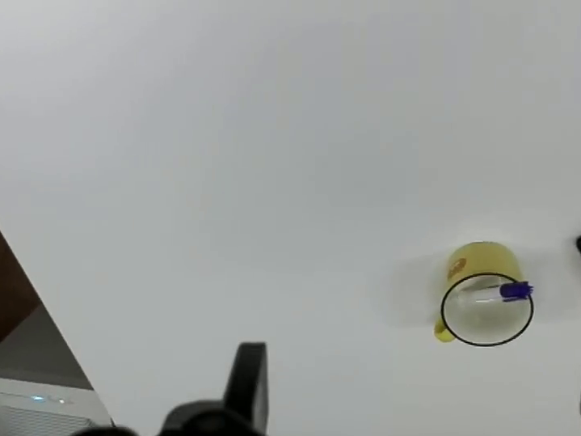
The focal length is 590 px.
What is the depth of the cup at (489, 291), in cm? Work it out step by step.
True span ≈ 12.0 cm
Opposite edges: (478, 345), (499, 243)
Span in the image = √((499 - 478)² + (345 - 243)²) = 104 px
Depth = focal length · true span / span in the image = 590 · 12.0 / 104 = 68.1 cm
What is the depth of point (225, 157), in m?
0.690
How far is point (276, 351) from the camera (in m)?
0.839
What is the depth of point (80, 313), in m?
0.865
